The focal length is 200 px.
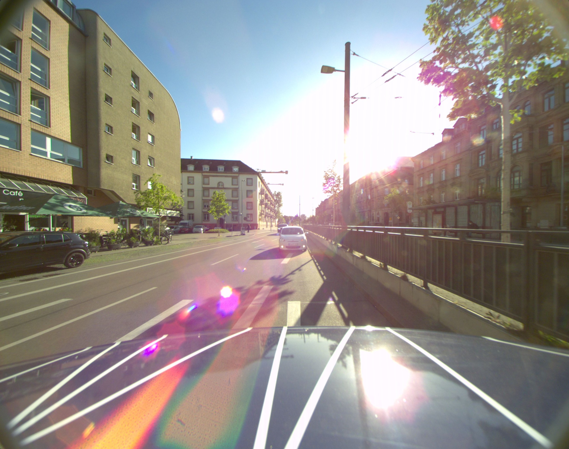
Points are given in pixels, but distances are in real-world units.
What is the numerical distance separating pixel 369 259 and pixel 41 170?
2150cm

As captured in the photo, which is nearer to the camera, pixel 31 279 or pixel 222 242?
pixel 31 279

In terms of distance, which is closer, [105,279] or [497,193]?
[105,279]

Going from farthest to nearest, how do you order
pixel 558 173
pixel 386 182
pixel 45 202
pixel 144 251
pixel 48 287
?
1. pixel 386 182
2. pixel 558 173
3. pixel 144 251
4. pixel 45 202
5. pixel 48 287

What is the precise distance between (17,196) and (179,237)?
43.0 ft

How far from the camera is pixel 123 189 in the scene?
20.0 m

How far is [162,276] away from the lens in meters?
7.15

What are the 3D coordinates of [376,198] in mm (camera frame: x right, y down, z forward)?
(28510, -8763, 62875)

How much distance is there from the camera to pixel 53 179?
14602 millimetres

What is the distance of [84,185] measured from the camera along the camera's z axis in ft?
55.0

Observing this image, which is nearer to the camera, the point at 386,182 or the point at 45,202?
the point at 45,202

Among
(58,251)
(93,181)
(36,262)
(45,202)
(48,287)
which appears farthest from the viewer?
(93,181)

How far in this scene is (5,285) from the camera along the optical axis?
6550mm

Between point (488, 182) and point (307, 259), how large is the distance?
32930mm

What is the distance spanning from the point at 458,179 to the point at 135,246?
43538 millimetres

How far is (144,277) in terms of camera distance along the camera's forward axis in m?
7.10

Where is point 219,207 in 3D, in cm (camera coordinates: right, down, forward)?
(-929, -272, 2799)

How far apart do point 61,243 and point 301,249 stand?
35.6ft

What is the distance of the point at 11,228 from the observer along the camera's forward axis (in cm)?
895

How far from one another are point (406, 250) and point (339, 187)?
10.9 meters

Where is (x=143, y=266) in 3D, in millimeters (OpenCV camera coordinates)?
(-6559, 1822, 9196)

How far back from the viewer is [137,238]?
14.6 meters

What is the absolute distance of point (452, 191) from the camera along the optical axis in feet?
110
